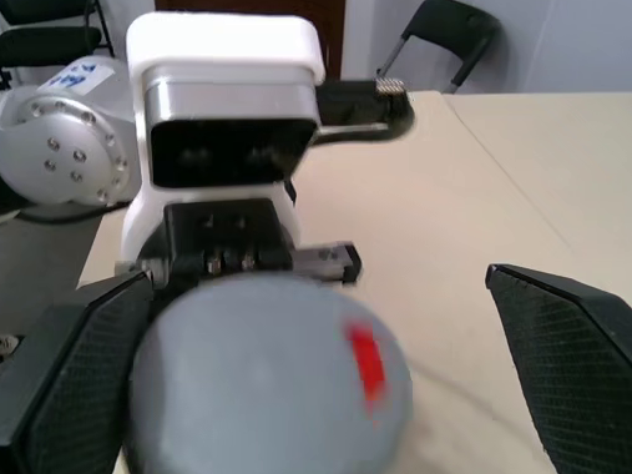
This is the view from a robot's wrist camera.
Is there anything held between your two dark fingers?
A blurry grey rounded object with a red mark is by the left finger, but I can't tell whether I'm gripping it.
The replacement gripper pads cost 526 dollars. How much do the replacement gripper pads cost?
The replacement gripper pads cost 526 dollars.
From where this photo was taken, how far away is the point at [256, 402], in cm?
7.4 cm.
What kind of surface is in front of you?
It is a plain, light beige tabletop.
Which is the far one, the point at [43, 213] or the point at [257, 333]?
The point at [43, 213].
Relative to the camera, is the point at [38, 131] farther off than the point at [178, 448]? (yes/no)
Yes.
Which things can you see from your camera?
I can see a robot arm in white, silver and black, a blurry grey rounded object with a red mark, two dark gripper fingers, a pale table and black chairs.
